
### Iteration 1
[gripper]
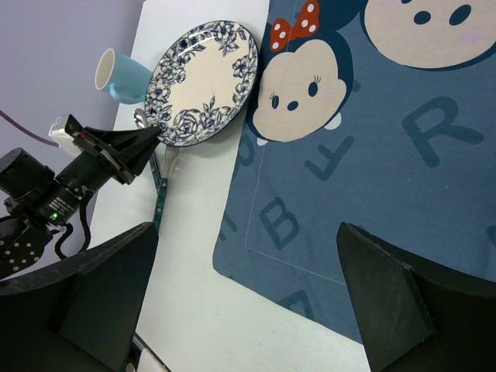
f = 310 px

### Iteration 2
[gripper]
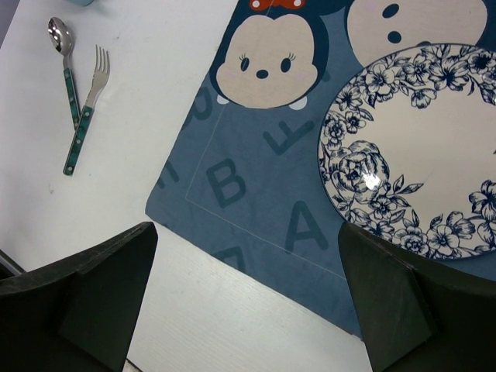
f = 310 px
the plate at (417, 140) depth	31.4 centimeters
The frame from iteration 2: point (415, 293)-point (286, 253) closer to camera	Point (415, 293)
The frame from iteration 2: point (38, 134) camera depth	52.7 centimeters
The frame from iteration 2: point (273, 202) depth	36.4 centimeters
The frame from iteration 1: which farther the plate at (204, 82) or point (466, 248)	The plate at (204, 82)
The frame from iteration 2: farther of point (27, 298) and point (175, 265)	Point (175, 265)
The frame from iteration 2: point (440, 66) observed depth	30.9 centimeters
